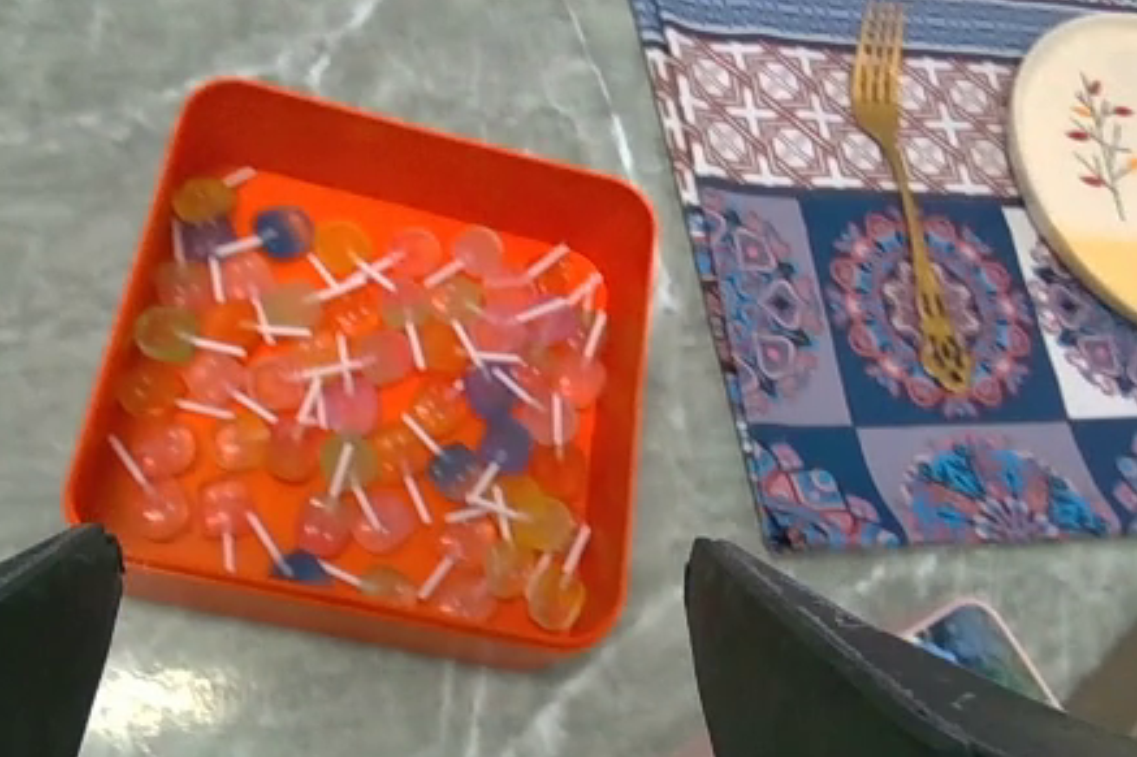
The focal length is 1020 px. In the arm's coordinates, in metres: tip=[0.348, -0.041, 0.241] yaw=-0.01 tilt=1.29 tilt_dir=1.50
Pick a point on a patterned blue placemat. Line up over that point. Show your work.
Patterned blue placemat: pixel (1088, 430)
Going straight down, the gripper lands at: (285, 735)
Offset right in the image ≈ 0.364 m
Offset up in the image ≈ 0.150 m
Image right, in the arm's axes = (cos(yaw), sin(yaw)) = (cos(-0.01), sin(-0.01)) = (1.000, -0.010)
Image up, in the arm's axes = (-sin(yaw), cos(yaw)) = (0.010, 1.000)
Move = offset right × image right + offset up × image up = 0.364 × (1.000, -0.010) + 0.150 × (0.010, 1.000) = (0.365, 0.146) m
Target = tip + move = (0.348, -0.041) + (0.365, 0.146) = (0.713, 0.105) m
Distance to move = √(0.365² + 0.146²) = 0.393 m
Lined up before moving (within 0.02 m)? 0.393 ≥ 0.02, so no
